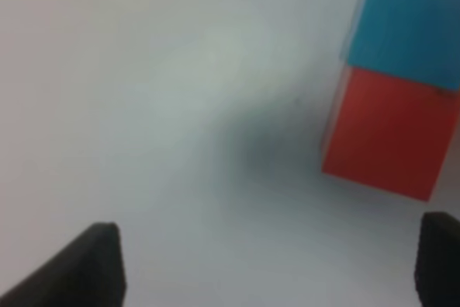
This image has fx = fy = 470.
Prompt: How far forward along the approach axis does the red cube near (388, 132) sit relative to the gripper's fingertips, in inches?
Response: 2.1 inches

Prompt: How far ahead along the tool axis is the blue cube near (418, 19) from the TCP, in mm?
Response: 66 millimeters

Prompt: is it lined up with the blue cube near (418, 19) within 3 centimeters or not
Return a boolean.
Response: false

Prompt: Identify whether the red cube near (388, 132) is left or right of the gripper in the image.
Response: right

